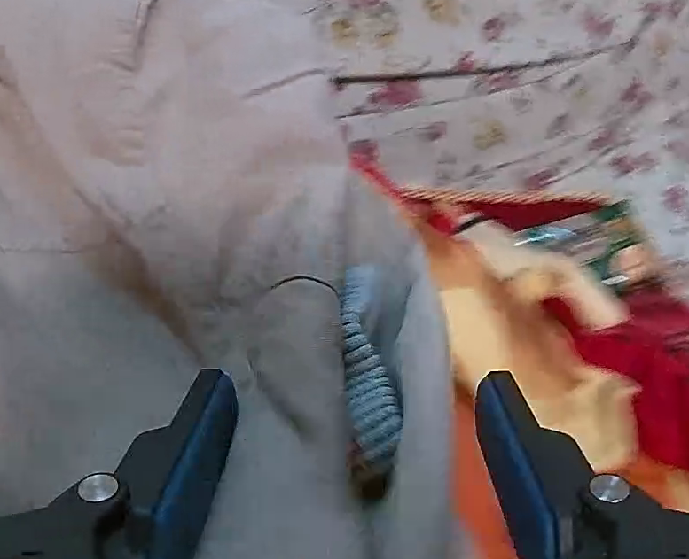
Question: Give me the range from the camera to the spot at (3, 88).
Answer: 13.7 centimeters

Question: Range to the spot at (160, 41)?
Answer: 15.2 centimeters

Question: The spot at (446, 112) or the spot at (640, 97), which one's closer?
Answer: The spot at (446, 112)

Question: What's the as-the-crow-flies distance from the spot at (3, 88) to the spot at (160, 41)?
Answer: 5.3 centimeters

